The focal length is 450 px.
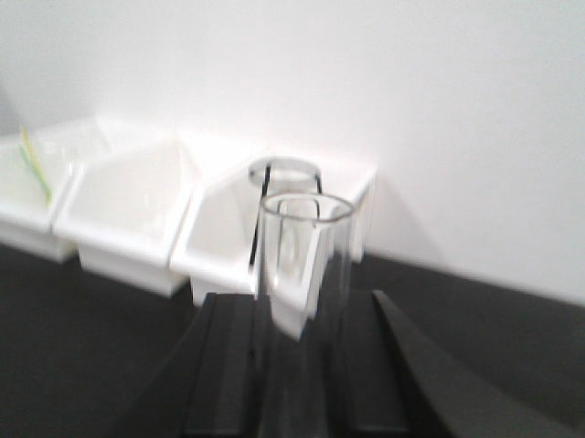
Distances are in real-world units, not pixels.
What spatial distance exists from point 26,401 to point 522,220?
1.737 feet

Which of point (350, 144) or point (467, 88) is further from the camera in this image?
point (350, 144)

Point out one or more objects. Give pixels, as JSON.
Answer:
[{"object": "test tube", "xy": [303, 265]}]

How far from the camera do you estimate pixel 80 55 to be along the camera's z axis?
2.322 feet

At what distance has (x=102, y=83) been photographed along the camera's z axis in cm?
70.9

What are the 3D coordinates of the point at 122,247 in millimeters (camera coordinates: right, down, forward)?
(-179, 44, 474)

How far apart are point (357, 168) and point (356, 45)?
0.15 m

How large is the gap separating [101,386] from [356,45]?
448mm

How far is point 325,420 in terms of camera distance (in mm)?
87

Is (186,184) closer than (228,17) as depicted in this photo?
No

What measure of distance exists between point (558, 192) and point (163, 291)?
0.46 metres

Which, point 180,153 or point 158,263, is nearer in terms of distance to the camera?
point 158,263

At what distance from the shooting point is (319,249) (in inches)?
4.08

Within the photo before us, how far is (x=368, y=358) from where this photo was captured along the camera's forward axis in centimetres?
8.7

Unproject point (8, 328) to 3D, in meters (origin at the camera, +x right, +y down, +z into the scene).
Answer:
(-0.264, 0.113, 0.423)

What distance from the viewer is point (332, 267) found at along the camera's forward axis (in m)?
0.10

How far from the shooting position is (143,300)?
482 mm

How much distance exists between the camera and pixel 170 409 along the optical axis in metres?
0.07
